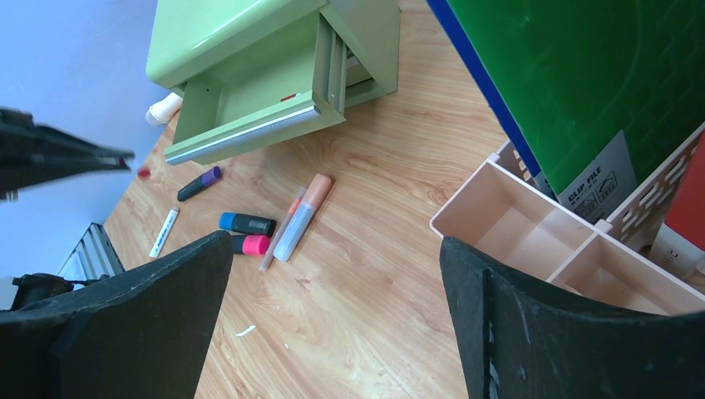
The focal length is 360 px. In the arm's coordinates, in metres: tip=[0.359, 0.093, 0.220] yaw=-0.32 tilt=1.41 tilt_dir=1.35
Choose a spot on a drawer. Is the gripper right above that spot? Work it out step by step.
Drawer: pixel (289, 74)
Going straight down, the gripper lands at: (467, 318)
Gap right in the picture ≈ -0.152 m
Gap up in the picture ≈ 0.297 m
Picture right, in the arm's axes = (cos(yaw), sin(yaw)) = (cos(-0.32), sin(-0.32)) = (0.949, -0.315)
Picture up, in the arm's axes = (-sin(yaw), cos(yaw)) = (0.315, 0.949)
Move = gap right * picture right + gap up * picture up = -0.152 * (0.949, -0.315) + 0.297 * (0.315, 0.949) = (-0.051, 0.330) m
New position = tip + move = (0.359, 0.093) + (-0.051, 0.330) = (0.308, 0.423) m
Length of the move = sqrt((-0.051)^2 + 0.330^2) = 0.334 m
Lined up (within 0.02 m)? 0.334 >= 0.02, so no
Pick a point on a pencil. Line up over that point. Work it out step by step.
Pencil: pixel (268, 258)
Going straight down, the gripper lands at: (467, 318)
Gap right in the picture ≈ -0.237 m
Gap up in the picture ≈ 0.095 m
Picture right, in the arm's axes = (cos(yaw), sin(yaw)) = (cos(-0.32), sin(-0.32)) = (0.949, -0.315)
Picture up, in the arm's axes = (-sin(yaw), cos(yaw)) = (0.315, 0.949)
Move = gap right * picture right + gap up * picture up = -0.237 * (0.949, -0.315) + 0.095 * (0.315, 0.949) = (-0.195, 0.165) m
New position = tip + move = (0.359, 0.093) + (-0.195, 0.165) = (0.164, 0.258) m
Length of the move = sqrt((-0.195)^2 + 0.165^2) = 0.255 m
Lined up already (within 0.02 m)? 0.255 >= 0.02, so no
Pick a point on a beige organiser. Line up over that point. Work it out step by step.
Beige organiser: pixel (498, 214)
Going straight down, the gripper lands at: (467, 318)
Gap right in the picture ≈ 0.044 m
Gap up in the picture ≈ 0.080 m
Picture right, in the arm's axes = (cos(yaw), sin(yaw)) = (cos(-0.32), sin(-0.32)) = (0.949, -0.315)
Picture up, in the arm's axes = (-sin(yaw), cos(yaw)) = (0.315, 0.949)
Move = gap right * picture right + gap up * picture up = 0.044 * (0.949, -0.315) + 0.080 * (0.315, 0.949) = (0.067, 0.062) m
New position = tip + move = (0.359, 0.093) + (0.067, 0.062) = (0.426, 0.155) m
Length of the move = sqrt(0.067^2 + 0.062^2) = 0.091 m
Lined up already (within 0.02 m)? 0.091 >= 0.02, so no
